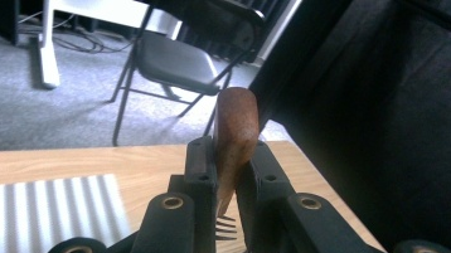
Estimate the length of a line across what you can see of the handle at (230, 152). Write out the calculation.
Real span ≈ 1.2 cm
Edge pixels: (216, 152), (253, 152)
Span in pixels = 253 − 216 = 37 px
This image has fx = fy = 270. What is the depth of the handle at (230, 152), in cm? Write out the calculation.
Distance from the camera = focal length × real span / span in pixels = 270 × 1.2 / 37 = 8.8 cm
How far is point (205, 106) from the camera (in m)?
1.864
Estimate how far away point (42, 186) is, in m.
0.361
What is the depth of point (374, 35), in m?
1.310
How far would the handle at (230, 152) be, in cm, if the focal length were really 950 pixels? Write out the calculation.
Distance from the camera = focal length × real span / span in pixels = 950 × 1.2 / 37 = 30.8 cm
